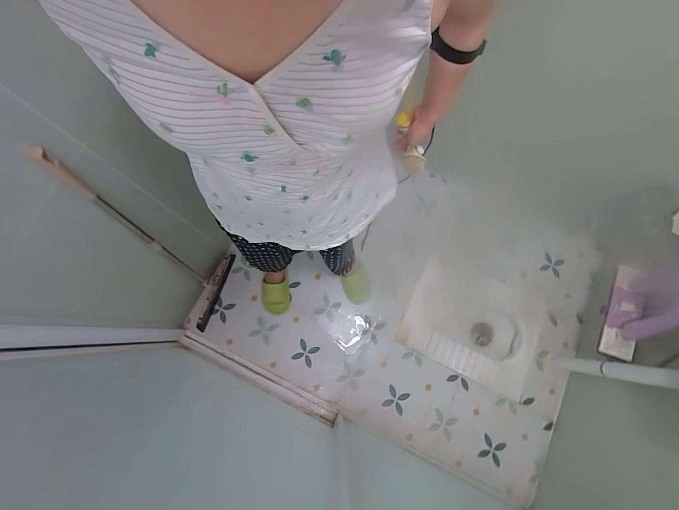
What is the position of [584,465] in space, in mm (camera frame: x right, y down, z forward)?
(824, 707, 1028)

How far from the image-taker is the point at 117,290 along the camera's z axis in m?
0.911

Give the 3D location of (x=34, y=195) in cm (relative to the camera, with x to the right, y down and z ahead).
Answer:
(-64.3, -12.5, 64.6)

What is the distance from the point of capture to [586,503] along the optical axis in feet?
3.195

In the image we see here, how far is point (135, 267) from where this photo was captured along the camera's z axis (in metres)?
0.974

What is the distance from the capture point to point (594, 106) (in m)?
1.368

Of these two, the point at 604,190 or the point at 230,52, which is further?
the point at 604,190

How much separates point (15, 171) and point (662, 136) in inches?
77.38

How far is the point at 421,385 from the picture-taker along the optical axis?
123.8 cm

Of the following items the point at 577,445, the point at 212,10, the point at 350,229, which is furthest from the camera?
the point at 577,445

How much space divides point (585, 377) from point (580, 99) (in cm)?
120.5

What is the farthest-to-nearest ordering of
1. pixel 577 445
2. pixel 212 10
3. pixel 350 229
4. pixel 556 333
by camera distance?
pixel 556 333 → pixel 577 445 → pixel 350 229 → pixel 212 10

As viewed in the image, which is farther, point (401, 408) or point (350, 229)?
point (401, 408)

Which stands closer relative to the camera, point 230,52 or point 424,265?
point 230,52

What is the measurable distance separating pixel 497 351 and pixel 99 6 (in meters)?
1.515

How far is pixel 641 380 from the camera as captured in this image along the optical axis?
2.955 feet

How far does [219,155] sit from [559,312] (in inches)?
59.52

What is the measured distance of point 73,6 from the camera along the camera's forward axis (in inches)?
7.77

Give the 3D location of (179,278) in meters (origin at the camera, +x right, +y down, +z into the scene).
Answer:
(-0.616, 0.090, 1.182)

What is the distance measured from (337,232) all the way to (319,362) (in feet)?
2.774

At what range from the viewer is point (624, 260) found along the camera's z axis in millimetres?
1093

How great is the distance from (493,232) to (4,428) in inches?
68.79

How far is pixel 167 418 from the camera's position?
1028 mm
